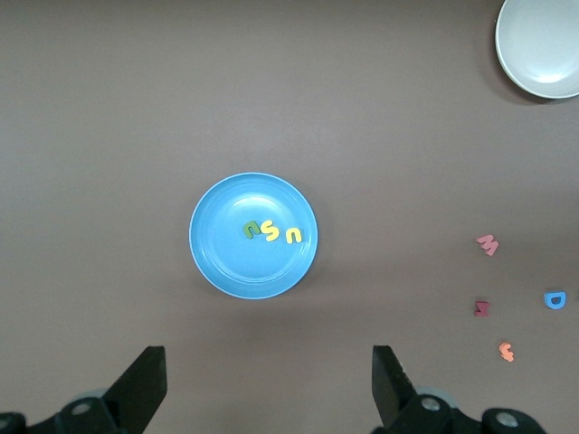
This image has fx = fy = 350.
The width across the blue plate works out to 19.6 cm.
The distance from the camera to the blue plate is 55.5 cm.
